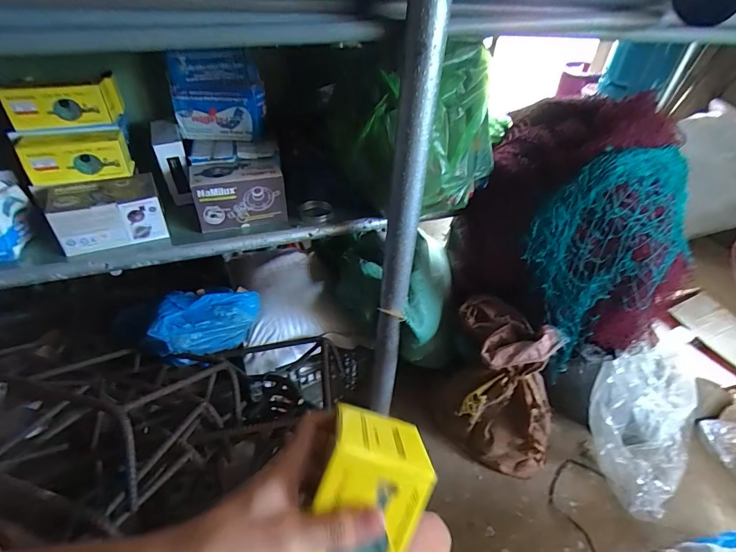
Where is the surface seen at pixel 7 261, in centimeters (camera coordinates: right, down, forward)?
(-63.4, -2.5, 69.0)

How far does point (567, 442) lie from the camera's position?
118.2 centimetres

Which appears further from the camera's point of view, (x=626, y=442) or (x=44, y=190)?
(x=626, y=442)

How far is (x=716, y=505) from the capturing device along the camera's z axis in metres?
1.071

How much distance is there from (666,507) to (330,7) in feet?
4.521

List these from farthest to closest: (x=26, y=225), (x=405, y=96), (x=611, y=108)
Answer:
(x=611, y=108), (x=26, y=225), (x=405, y=96)

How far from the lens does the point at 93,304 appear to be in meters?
1.257

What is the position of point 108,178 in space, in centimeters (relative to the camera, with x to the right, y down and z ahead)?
(-49.3, -18.5, 74.5)

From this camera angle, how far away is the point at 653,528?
0.985 metres

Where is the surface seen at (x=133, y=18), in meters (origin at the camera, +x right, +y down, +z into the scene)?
(-0.303, -0.333, 0.508)

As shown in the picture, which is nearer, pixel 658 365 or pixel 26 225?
pixel 26 225

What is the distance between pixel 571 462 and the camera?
44.04 inches

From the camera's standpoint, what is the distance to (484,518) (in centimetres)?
100.3

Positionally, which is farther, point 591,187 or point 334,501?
point 591,187

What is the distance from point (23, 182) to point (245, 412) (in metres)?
0.603

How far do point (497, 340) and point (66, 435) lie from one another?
87.4cm

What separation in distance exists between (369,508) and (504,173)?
2.407ft

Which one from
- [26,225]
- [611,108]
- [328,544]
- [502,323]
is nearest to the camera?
[328,544]

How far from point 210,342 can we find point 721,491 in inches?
56.54

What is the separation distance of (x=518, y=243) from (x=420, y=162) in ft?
1.449

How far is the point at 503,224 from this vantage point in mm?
938

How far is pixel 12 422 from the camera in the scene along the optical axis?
34.83 inches

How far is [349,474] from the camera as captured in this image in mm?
256
